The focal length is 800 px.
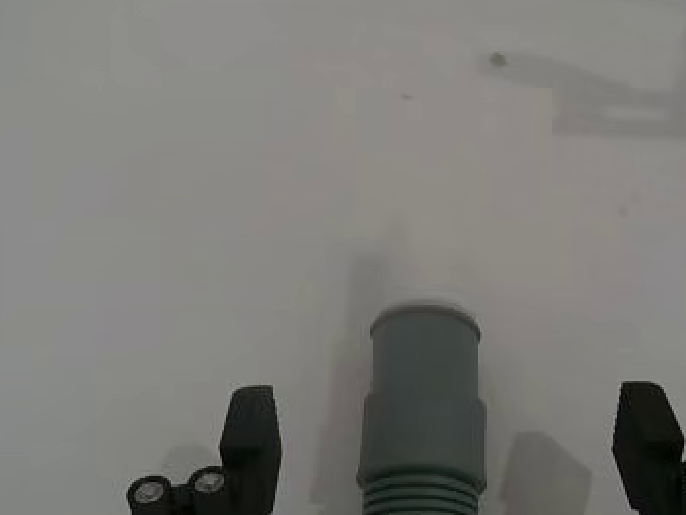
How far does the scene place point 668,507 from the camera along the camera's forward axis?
13.0 cm

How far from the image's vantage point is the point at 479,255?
0.690ft

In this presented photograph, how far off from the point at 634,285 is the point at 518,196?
0.041m

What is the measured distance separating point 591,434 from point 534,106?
4.03 inches

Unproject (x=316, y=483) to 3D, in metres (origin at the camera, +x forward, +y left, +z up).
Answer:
(0.184, 0.006, -0.052)

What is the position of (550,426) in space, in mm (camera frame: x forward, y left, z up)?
(182, -49, -40)

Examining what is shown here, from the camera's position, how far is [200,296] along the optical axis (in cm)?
22.1

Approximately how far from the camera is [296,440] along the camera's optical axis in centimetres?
19.0

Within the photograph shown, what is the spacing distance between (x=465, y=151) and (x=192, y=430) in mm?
107

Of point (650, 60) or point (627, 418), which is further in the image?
point (650, 60)

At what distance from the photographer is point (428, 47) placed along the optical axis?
10.06 inches

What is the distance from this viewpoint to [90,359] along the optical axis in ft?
0.708

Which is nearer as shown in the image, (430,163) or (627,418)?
(627,418)

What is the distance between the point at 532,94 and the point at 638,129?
0.033m

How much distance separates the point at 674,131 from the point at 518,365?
8.9 cm

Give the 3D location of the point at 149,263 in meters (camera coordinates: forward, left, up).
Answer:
(0.230, 0.053, -0.002)

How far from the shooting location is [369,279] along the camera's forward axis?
0.703ft

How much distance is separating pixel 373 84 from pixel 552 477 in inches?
5.24

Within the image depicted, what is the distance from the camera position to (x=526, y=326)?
196mm

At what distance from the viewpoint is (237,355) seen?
0.209 meters
